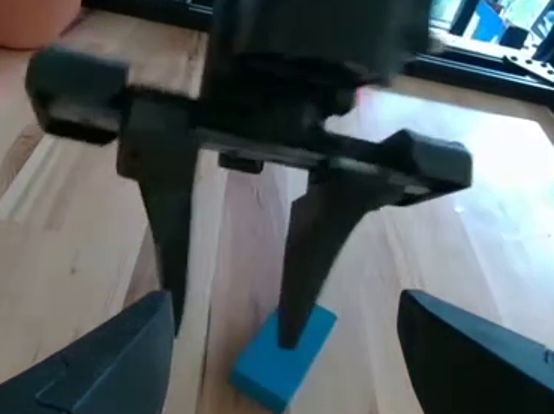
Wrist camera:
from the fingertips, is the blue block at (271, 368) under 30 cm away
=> Yes
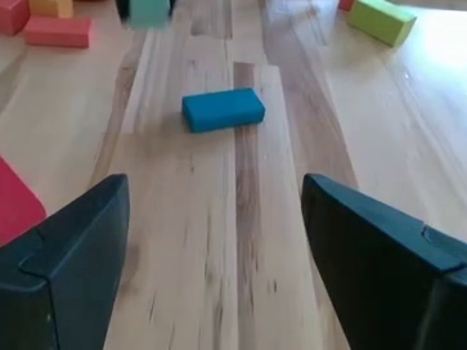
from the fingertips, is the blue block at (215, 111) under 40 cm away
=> Yes
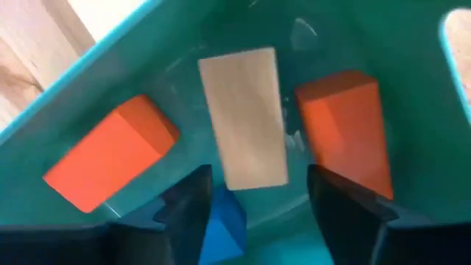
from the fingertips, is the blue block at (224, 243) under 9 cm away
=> Yes
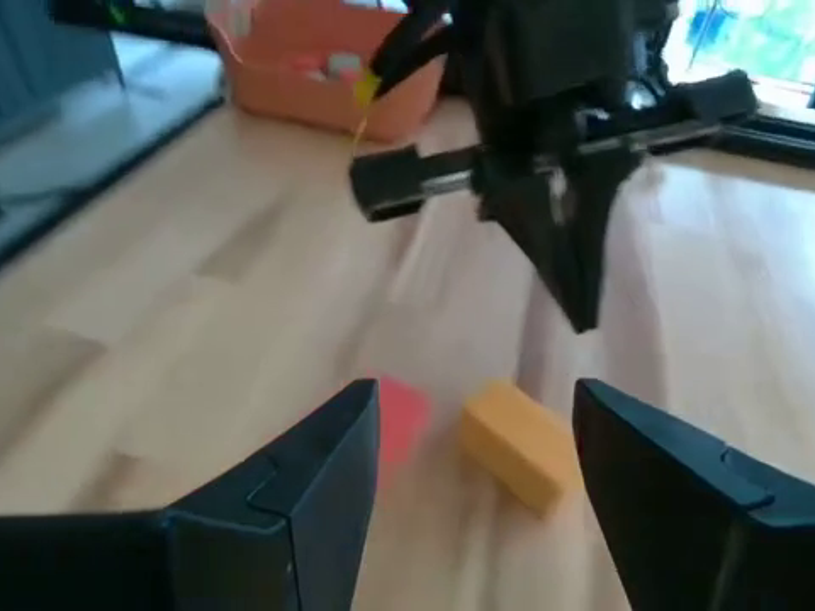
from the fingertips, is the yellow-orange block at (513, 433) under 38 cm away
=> Yes
